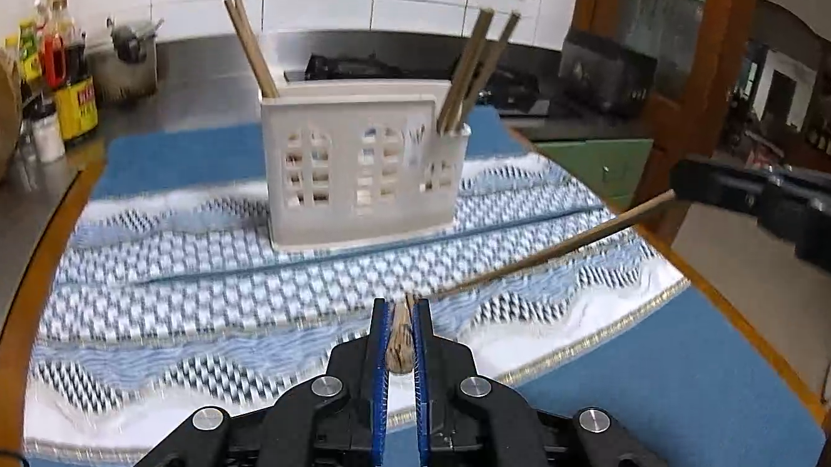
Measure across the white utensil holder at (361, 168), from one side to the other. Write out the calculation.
Real size: about 15.8 cm
Edges: (361, 80), (375, 242)
Size in pixels = sqrt((375 - 361)^2 + (242 - 80)^2) = 163 px
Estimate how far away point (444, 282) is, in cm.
34.7
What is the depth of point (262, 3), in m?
0.91
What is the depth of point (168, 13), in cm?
80.7
